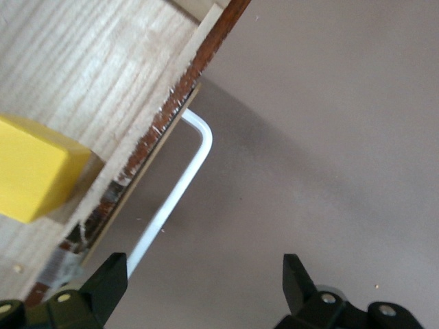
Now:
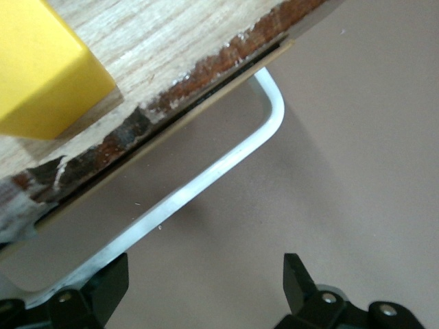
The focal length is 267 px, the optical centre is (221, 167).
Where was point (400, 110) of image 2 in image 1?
[328, 66]
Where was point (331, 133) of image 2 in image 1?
[276, 107]
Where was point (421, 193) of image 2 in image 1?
[366, 129]
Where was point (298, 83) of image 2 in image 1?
[234, 75]
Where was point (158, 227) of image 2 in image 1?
[162, 231]
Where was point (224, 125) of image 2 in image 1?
[185, 132]
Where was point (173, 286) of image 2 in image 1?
[189, 271]
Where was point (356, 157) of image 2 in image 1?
[302, 119]
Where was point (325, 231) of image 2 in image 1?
[296, 188]
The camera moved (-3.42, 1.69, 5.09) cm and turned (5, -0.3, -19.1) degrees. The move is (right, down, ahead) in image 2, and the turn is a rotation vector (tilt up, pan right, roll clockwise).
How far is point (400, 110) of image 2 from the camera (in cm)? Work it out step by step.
Match in image 1: (328, 66)
Lens distortion: small
Without the rotation = (328, 66) rotated by (-5, 0.3, 19.1) degrees = (350, 131)
Parallax in x = 350 - 400 = -50 px
Pixels from centre = 350 - 221 = 129 px
Depth = (focal length * move right - pixels from centre * move ahead) / parallax = (267 * (-3.42) - 129 * 5.09) / (-50) = (-913.14 - 656.61) / (-50) = -1569.75 / (-50) = 31.4 cm
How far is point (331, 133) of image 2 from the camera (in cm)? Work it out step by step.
Match in image 1: (276, 107)
Lens distortion: small
Without the rotation = (276, 107) rotated by (-5, 0.3, 19.1) degrees = (289, 152)
Parallax in x = 289 - 331 = -42 px
Pixels from centre = 289 - 221 = 68 px
Depth = (focal length * move right - pixels from centre * move ahead) / parallax = (267 * (-3.42) - 68 * 5.09) / (-42) = (-913.14 - 346.12) / (-42) = -1259.26 / (-42) = 30.0 cm
